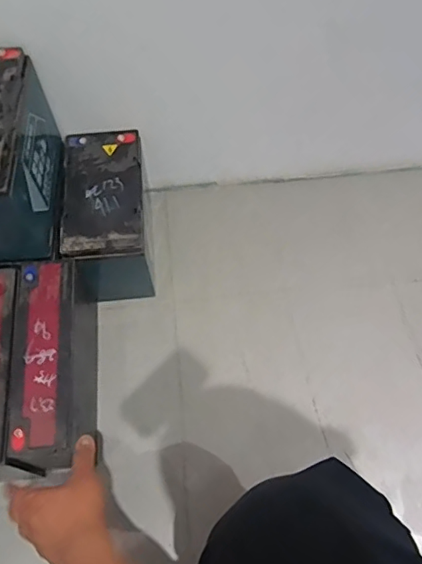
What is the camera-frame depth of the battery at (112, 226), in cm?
82.5
